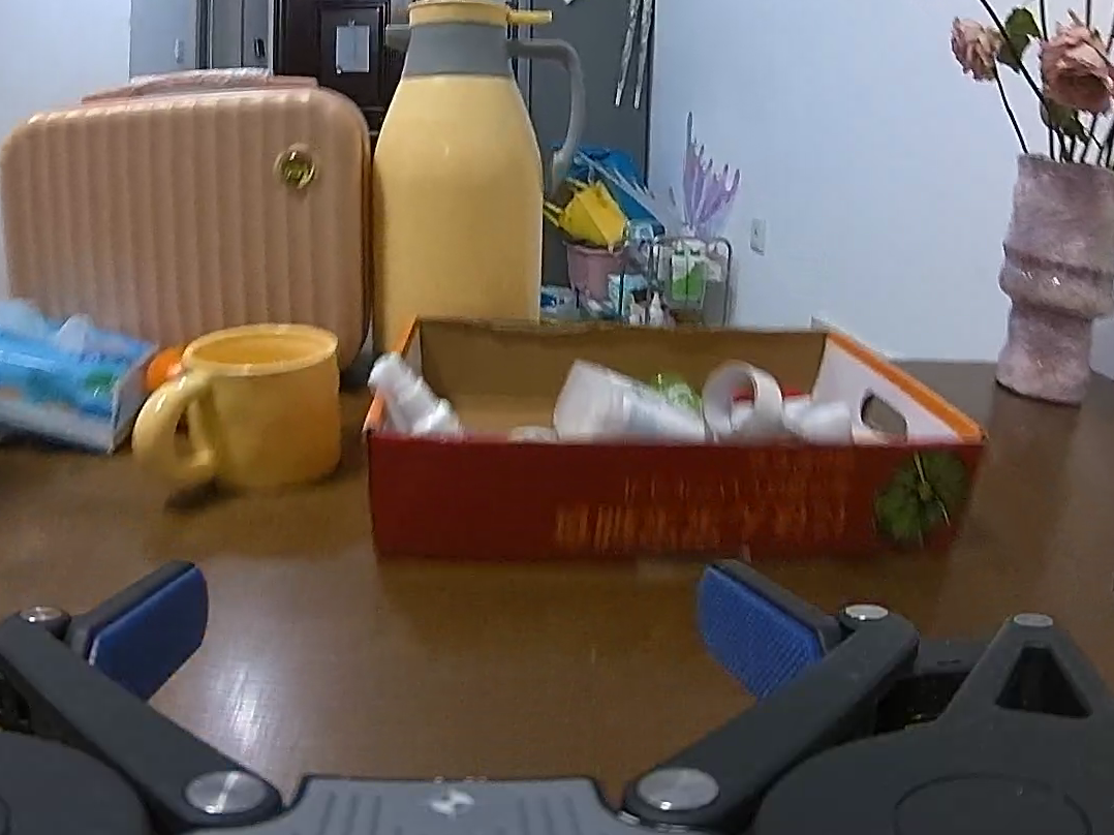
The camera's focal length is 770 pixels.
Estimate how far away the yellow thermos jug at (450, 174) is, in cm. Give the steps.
Real size ≈ 13.4 cm
Edge pixels: (374, 165), (544, 186)
Size in pixels = sqrt((544 - 374)^2 + (186 - 165)^2) = 171 px
Depth = focal length * real size / size in pixels = 770 * 13.4 / 171 = 60.3 cm
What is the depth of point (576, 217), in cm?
277.4
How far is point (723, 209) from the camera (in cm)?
216.9
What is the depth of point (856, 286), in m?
1.411
